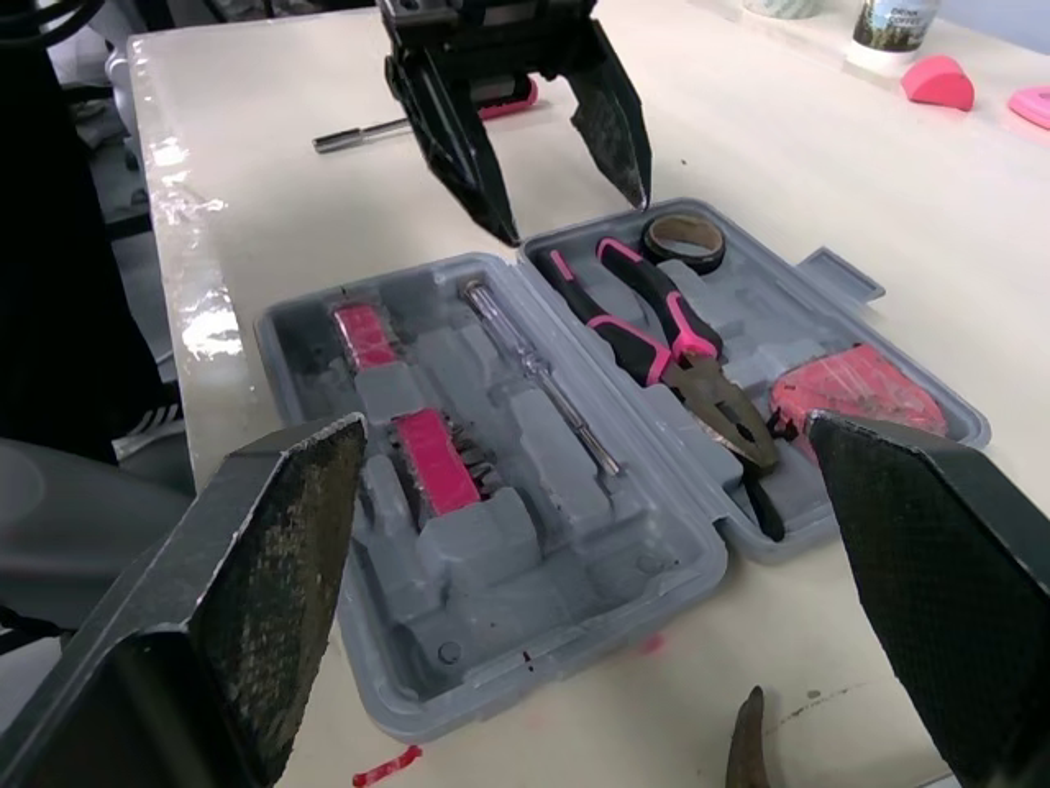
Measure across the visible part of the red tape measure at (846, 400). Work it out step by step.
True span ~ 6.2 cm
Edge pixels: (771, 416), (919, 386)
Span in the image = sqrt((919 - 771)**2 + (416 - 386)**2) = 151 px
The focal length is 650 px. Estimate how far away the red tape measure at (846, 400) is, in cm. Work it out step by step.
Distance = focal length * true span / span in the image = 650 * 6.2 / 151 = 26.7 cm
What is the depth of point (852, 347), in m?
0.284
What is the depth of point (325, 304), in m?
0.289
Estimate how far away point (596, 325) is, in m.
0.285
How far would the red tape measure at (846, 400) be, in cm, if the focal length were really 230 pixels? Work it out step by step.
Distance = focal length * true span / span in the image = 230 * 6.2 / 151 = 9.4 cm
